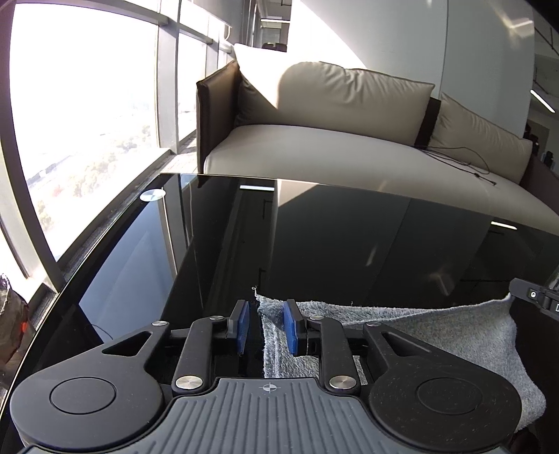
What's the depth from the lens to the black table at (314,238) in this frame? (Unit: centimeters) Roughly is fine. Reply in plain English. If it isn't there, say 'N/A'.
The black table at (314,238) sits about 31 cm away.
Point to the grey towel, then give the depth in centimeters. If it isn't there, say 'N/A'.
(437,330), 19 cm
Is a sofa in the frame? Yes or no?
Yes.
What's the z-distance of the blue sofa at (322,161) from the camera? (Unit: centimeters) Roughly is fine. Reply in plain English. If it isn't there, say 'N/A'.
N/A
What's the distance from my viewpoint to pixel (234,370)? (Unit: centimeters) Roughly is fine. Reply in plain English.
It's roughly 17 cm from the lens.
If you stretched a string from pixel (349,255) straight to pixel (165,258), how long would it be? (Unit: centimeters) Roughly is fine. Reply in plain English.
About 20 cm apart.
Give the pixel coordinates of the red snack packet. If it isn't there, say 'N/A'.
N/A
